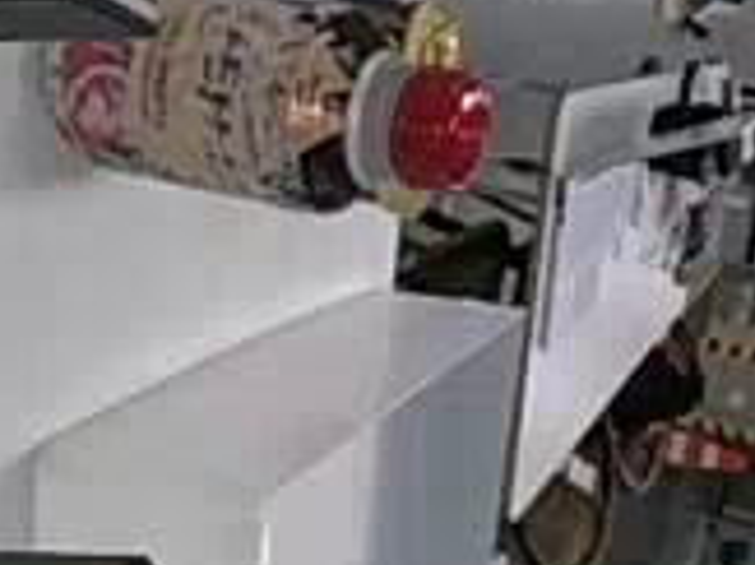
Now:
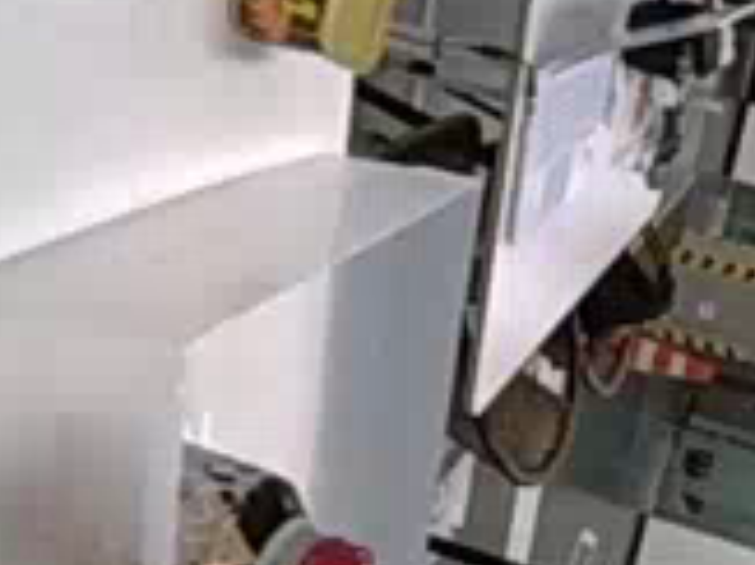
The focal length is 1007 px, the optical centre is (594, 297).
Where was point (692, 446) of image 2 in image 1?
[727, 537]
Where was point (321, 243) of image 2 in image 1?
[380, 388]
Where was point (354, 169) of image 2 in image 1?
[402, 304]
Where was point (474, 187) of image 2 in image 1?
[519, 314]
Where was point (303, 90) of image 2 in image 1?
[355, 239]
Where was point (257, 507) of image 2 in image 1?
moved
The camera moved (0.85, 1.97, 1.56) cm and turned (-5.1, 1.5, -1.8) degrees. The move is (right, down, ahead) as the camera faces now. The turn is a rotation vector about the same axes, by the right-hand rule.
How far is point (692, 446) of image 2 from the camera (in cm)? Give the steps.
Same point in image 1: (727, 537)
Lens distortion: small
With the camera's turn undone = (727, 537) rotated by (5.1, -1.5, 1.8) degrees = (692, 447)
Disparity in y = 447 − 446 = 1 px, too small to triangulate
Depth by eye ≈ 1092.9 cm
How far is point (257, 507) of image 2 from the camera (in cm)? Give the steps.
Same point in image 1: it moved, so can't triangulate
Depth by eye ≈ 34.7 cm
